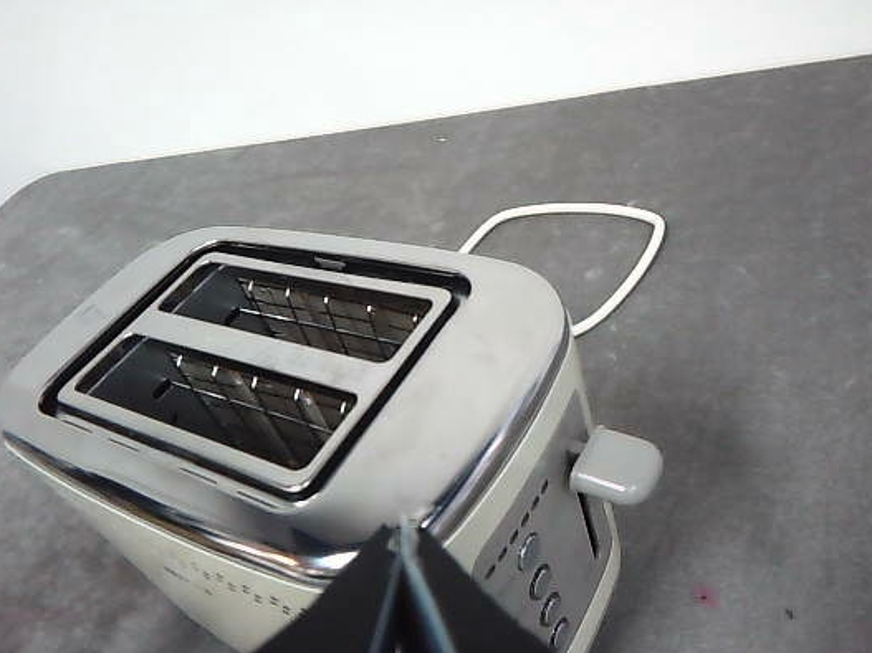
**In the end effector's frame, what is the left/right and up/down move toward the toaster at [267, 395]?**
left by 6.1 cm, then down by 4.1 cm

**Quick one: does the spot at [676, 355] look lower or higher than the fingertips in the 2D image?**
higher

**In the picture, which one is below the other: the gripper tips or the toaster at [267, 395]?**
the gripper tips

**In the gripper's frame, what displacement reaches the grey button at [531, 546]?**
right by 4.2 cm, then down by 7.5 cm, then forward by 11.4 cm

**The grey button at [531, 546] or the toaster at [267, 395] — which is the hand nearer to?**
the grey button

